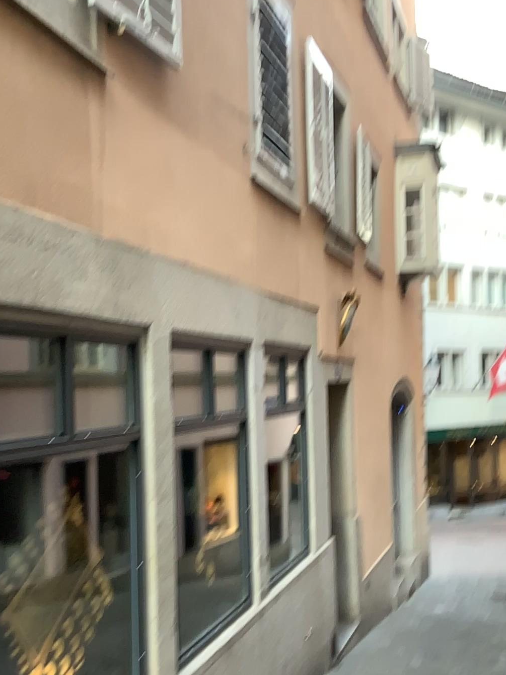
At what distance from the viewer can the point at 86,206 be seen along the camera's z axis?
3.22 meters

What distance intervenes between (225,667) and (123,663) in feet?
3.30

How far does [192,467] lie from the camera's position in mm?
4338

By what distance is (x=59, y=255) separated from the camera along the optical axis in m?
3.03

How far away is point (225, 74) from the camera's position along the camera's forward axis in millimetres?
4824

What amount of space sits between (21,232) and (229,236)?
2033mm

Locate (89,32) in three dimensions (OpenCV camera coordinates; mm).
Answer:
(-636, -1192, 3279)

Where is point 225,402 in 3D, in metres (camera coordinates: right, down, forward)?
(-0.16, 0.38, 4.67)

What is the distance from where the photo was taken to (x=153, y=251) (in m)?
3.83

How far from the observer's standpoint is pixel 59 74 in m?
3.06

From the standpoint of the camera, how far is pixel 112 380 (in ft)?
12.0

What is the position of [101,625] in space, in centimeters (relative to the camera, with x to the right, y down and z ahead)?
(-64, 121, 336)

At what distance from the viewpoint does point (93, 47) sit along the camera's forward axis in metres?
3.31

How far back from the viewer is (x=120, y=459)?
3588 mm
